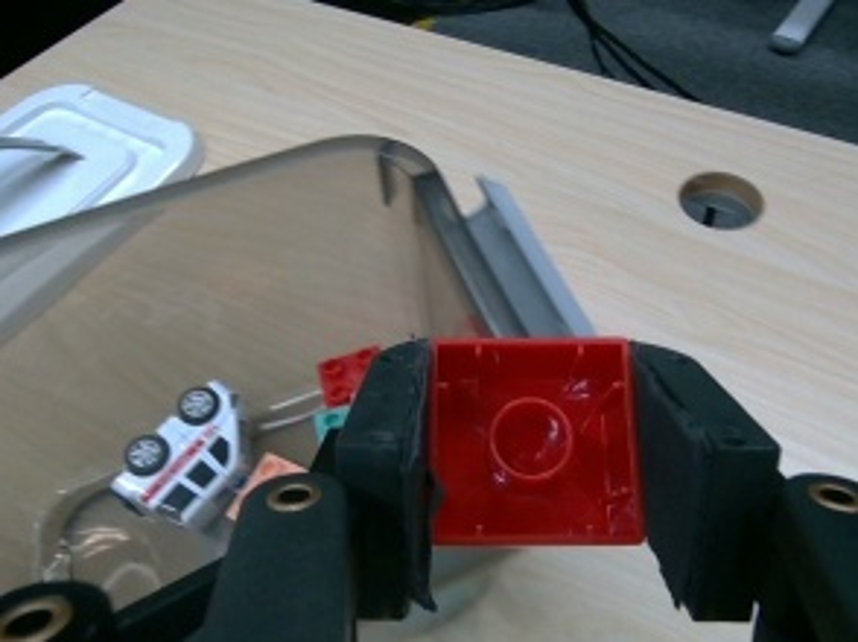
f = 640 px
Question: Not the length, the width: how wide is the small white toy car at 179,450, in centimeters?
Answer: 5.6 centimeters

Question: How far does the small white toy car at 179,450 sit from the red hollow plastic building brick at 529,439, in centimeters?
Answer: 21.0 centimeters

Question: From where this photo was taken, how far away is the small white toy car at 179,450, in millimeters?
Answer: 262 millimeters

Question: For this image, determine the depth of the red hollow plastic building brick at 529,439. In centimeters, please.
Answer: 10.0 centimeters

